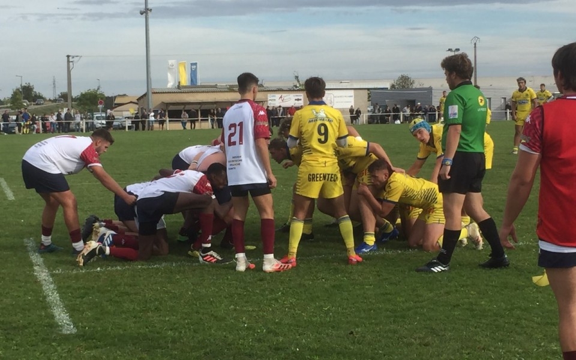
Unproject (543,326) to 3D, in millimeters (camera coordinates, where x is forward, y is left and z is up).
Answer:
(4898, -1902, -1091)

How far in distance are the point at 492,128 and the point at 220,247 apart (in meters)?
29.7

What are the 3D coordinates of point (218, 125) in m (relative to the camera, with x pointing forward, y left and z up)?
(46.38, 4.92, 3.82)

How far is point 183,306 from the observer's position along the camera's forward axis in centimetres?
559

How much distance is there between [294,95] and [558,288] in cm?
5919

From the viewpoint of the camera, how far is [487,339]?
4.66m

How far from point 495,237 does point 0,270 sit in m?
5.10

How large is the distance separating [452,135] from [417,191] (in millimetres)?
1518

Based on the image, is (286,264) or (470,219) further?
(470,219)

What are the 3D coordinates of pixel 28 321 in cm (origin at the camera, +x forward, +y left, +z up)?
(524, 206, -113)

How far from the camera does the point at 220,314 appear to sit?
17.5 ft

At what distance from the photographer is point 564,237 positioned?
3.29 meters

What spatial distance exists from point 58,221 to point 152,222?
10.6 ft

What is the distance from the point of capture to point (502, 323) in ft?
16.4

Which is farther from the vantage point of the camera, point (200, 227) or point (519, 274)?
point (200, 227)

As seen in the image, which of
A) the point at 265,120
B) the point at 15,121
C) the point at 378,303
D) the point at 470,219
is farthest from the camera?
the point at 15,121

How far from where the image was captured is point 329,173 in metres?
6.82

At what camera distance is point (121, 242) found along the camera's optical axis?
755 centimetres

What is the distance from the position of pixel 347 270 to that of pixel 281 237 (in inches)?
79.7

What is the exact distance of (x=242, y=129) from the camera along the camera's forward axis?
660 centimetres

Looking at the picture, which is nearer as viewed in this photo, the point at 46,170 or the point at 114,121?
the point at 46,170

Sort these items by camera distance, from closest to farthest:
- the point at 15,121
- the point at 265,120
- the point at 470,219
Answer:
the point at 265,120 → the point at 470,219 → the point at 15,121

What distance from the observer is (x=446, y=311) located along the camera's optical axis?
209 inches
